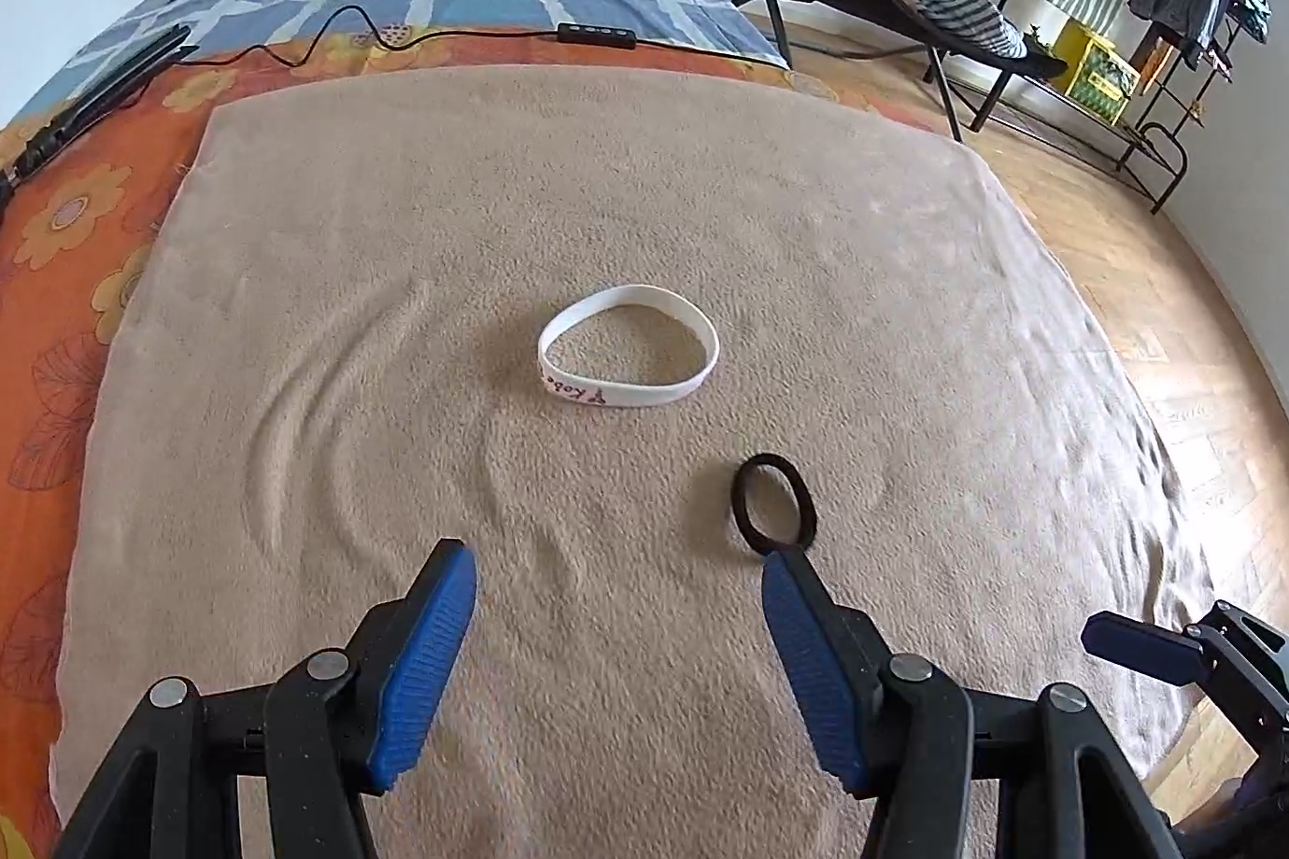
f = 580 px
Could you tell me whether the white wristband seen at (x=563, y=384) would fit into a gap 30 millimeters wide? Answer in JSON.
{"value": false}
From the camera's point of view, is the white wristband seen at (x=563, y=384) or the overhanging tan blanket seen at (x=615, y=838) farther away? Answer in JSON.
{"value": "white wristband"}
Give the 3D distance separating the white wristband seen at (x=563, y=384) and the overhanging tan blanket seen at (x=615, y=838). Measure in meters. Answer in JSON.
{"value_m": 0.156}
